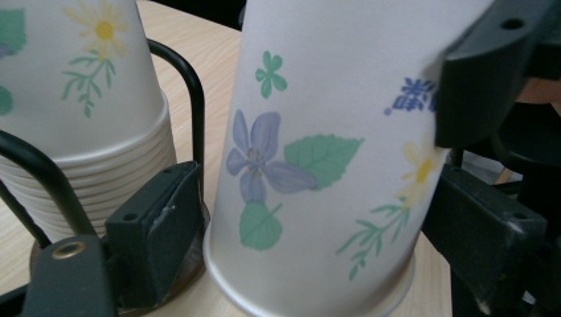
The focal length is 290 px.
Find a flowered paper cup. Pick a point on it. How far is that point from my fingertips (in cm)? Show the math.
Where the fingertips would meet: pixel (305, 177), depth ≈ 11.4 cm
Flowered paper cup: pixel (334, 160), depth ≈ 5.3 cm
Forward = object depth − fingertip depth = 5.3 − 11.4 = -6.1 cm
Right of the fingertips ≈ 0.0 cm
Down from the fingertips ≈ -0.7 cm
Total distance = √(forward² + right² + down²) = √((-6.1)² + 0.0² + (-0.7)²) = 6.1 cm
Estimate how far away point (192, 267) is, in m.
0.183
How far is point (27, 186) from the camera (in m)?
0.111
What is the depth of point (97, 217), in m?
0.121
